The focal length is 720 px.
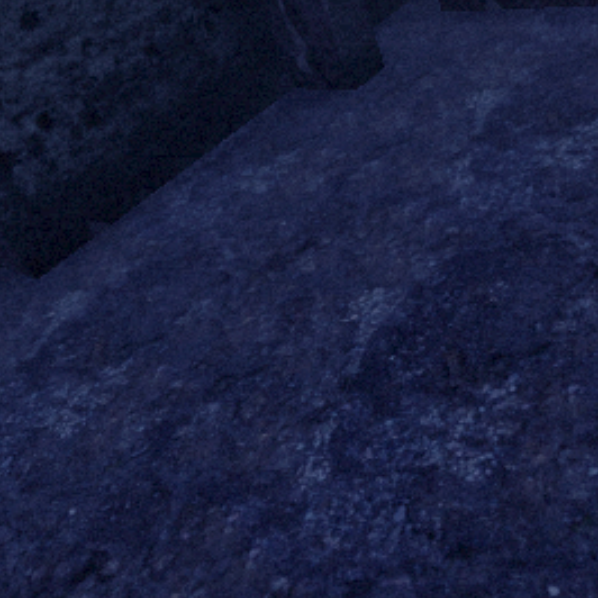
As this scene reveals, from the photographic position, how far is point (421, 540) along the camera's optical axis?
12.4ft

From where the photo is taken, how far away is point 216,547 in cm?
434

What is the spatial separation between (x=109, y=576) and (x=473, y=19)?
8.20 m

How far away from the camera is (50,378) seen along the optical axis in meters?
6.58

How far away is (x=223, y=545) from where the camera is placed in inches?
171

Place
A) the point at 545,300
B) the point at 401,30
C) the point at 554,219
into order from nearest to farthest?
the point at 545,300 < the point at 554,219 < the point at 401,30

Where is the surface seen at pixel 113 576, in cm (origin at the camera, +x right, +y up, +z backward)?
(-110, -172, -449)

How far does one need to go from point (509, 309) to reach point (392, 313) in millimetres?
915

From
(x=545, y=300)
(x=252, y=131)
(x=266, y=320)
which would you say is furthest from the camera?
(x=252, y=131)

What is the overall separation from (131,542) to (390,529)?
5.69 ft

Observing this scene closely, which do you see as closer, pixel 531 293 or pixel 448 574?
pixel 448 574

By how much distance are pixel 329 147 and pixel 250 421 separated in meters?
4.02

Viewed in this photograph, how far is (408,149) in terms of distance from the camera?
7.48 metres

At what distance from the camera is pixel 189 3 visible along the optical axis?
8.86 meters

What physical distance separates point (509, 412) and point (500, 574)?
1.12 m

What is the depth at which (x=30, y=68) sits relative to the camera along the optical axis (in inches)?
310

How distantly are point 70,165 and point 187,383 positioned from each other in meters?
3.51

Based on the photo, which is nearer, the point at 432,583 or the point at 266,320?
the point at 432,583

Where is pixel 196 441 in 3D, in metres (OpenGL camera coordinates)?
(-0.68, -1.03, -5.18)

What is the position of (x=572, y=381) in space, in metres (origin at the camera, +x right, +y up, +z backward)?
(1.71, -0.51, -4.23)

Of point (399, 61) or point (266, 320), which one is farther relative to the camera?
point (399, 61)

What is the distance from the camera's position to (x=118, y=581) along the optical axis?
4.45m

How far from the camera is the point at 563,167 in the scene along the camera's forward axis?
6.15 metres
